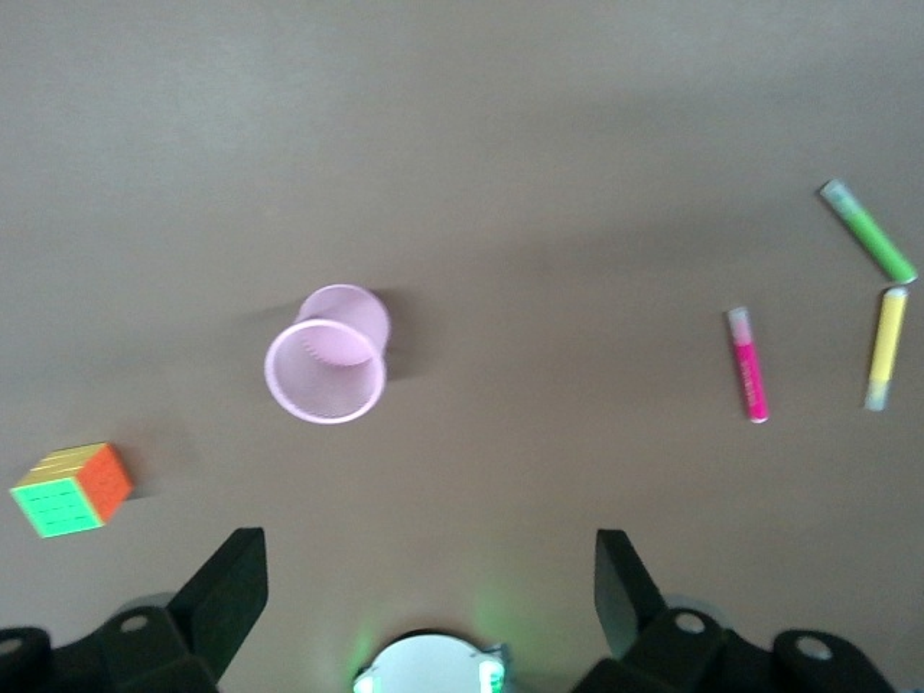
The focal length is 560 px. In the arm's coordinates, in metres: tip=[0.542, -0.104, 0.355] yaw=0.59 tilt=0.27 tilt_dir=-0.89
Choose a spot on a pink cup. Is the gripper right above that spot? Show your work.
Pink cup: pixel (328, 378)
Spot straight below the gripper: (443, 279)
Gap right in the picture ≈ -0.107 m
Gap up in the picture ≈ -0.082 m
Picture right, in the arm's axes = (cos(yaw), sin(yaw)) = (cos(0.59), sin(0.59)) = (0.831, 0.556)
Picture up, in the arm's axes = (-sin(yaw), cos(yaw)) = (-0.556, 0.831)
Move = gap right · picture right + gap up · picture up = -0.107 · (0.831, 0.556) + (-0.082) · (-0.556, 0.831) = (-0.043, -0.128) m
Target = tip + move = (0.542, -0.104) + (-0.043, -0.128) = (0.499, -0.232) m
Length of the move = √((-0.043)² + (-0.128)²) = 0.135 m
Lined up (within 0.02 m)? 0.135 ≥ 0.02, so no
